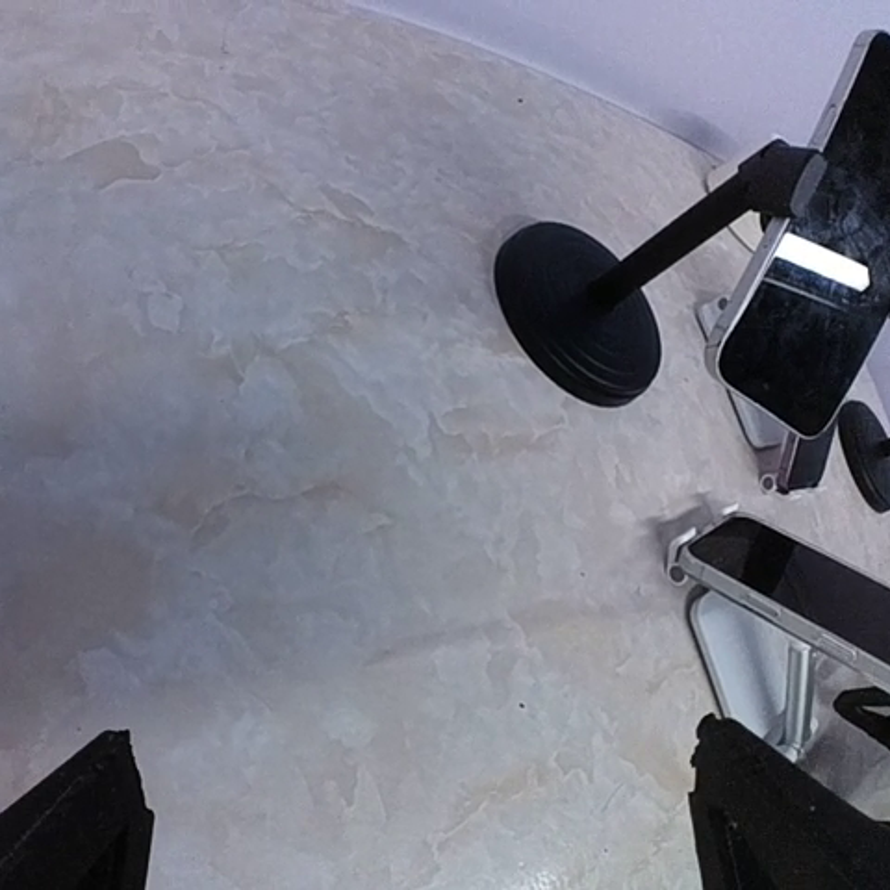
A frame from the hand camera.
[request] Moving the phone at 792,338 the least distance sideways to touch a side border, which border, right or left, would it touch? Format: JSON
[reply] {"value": "right"}
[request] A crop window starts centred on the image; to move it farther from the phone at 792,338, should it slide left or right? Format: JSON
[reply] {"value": "left"}
